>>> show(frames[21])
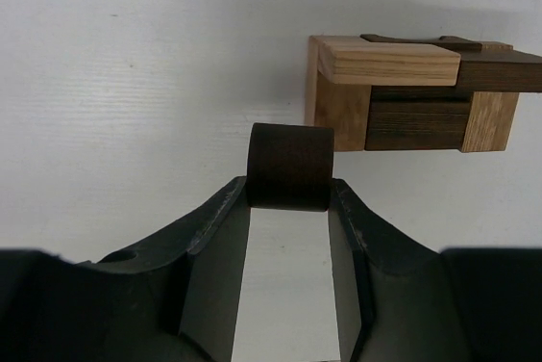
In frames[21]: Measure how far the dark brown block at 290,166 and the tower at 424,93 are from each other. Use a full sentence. The actual distance between the dark brown block at 290,166 and the tower at 424,93 is close to 10.2 cm.
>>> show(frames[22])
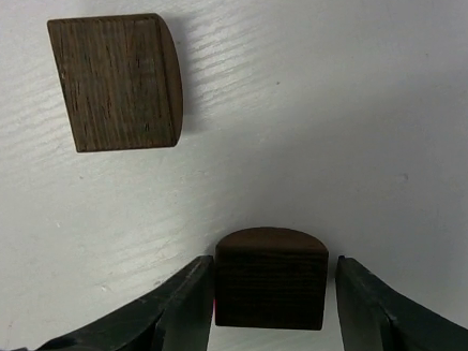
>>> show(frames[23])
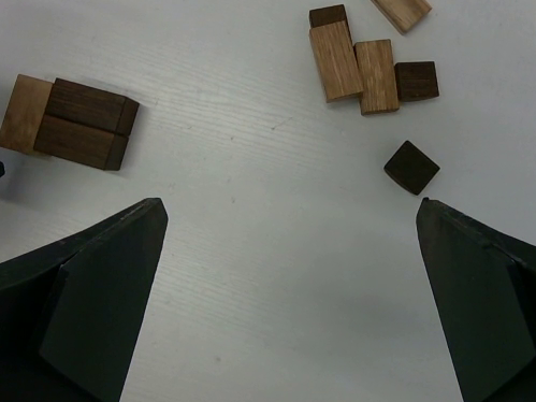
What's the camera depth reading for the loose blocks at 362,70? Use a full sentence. The distance between the lens and the loose blocks at 362,70 is 34.6 cm.
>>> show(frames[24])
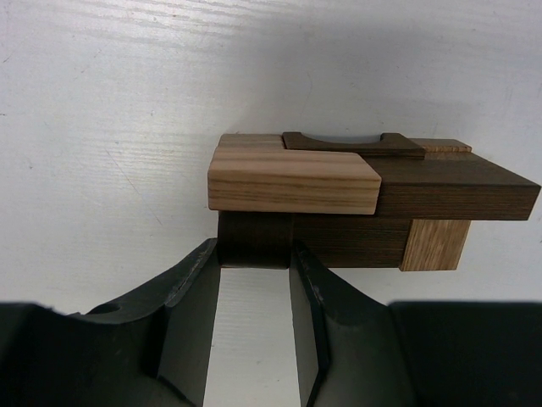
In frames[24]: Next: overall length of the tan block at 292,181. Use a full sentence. A ruler laid along the tan block at 292,181 would read about 5.8 cm.
